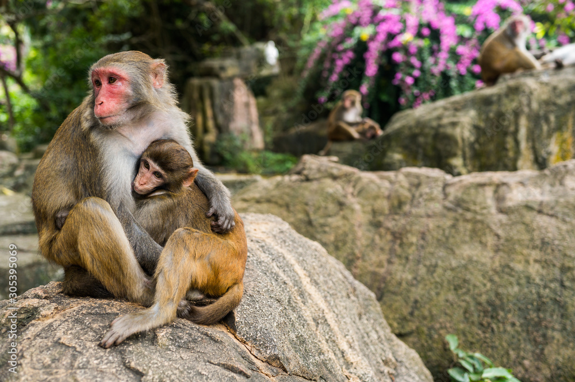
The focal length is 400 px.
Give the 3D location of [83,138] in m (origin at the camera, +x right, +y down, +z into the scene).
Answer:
(-1.19, -0.31, 2.35)

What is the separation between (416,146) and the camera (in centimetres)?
717

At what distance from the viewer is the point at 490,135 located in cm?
664

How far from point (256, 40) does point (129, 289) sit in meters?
14.5

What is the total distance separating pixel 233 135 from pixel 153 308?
9.83m

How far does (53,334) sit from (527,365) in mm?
3823

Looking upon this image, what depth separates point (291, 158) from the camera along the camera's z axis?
499 inches

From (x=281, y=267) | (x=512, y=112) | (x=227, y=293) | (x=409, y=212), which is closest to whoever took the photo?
(x=227, y=293)

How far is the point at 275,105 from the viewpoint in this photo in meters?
14.9

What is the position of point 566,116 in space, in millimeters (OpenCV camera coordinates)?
(4345, -1163, 6293)

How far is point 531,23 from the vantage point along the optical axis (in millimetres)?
9727

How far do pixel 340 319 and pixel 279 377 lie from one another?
3.19 feet

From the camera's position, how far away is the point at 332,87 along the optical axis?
1252cm

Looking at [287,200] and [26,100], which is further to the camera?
[26,100]

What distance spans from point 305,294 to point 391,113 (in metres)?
10.4

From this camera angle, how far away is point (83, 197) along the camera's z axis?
233 centimetres

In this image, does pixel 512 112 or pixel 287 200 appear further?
pixel 512 112

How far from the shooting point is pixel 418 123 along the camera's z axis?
7238mm

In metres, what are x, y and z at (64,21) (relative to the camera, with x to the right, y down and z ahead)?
(-7.67, -5.84, 13.92)

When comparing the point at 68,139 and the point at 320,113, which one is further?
the point at 320,113

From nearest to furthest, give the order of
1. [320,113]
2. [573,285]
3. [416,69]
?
1. [573,285]
2. [416,69]
3. [320,113]

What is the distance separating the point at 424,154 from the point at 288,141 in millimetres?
7237

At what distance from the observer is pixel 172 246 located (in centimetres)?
206
